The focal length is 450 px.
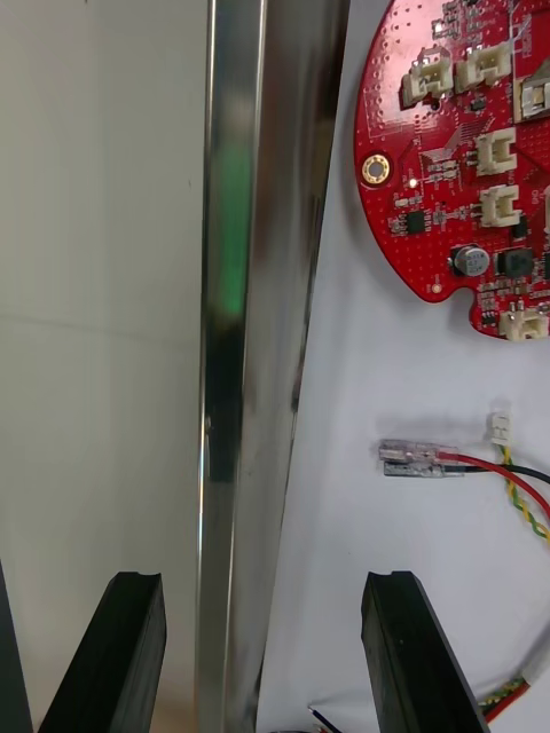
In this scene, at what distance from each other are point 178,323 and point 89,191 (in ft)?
0.15

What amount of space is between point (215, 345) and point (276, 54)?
0.06m

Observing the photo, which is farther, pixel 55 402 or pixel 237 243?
pixel 55 402

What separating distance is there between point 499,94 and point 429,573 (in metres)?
0.14

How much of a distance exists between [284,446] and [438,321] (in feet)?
0.19

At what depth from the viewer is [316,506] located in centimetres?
15.1

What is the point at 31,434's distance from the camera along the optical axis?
176 millimetres

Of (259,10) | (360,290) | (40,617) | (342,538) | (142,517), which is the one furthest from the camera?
(40,617)

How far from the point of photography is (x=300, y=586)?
0.542 feet

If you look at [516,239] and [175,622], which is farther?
[175,622]

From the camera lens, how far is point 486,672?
0.16 meters

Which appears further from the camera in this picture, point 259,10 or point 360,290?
point 360,290

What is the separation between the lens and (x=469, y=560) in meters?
0.14

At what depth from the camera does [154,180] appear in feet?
0.42

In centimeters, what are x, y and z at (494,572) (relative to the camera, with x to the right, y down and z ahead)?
(7.4, 6.6, 14.4)

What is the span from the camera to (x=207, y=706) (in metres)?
0.16

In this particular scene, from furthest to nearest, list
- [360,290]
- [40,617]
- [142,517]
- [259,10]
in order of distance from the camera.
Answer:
[40,617] > [142,517] > [360,290] > [259,10]

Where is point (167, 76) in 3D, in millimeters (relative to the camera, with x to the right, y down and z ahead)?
(-26, -76, 118)

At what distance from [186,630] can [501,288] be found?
184 mm

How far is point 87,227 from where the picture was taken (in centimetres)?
13.9

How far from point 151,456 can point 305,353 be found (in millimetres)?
72

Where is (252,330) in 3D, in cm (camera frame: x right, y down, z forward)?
(-0.3, -0.8, 10.7)

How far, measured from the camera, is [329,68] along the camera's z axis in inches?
3.96
